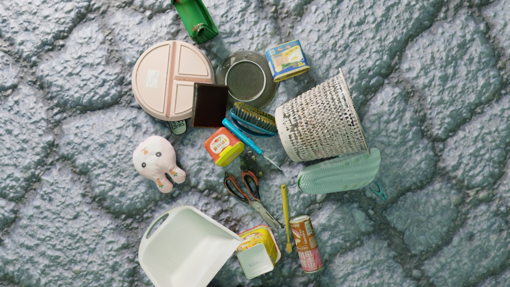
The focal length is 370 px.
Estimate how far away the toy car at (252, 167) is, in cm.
101.3
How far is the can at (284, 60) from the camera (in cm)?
98.6
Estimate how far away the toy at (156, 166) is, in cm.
102.1
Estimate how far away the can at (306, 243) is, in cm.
99.9
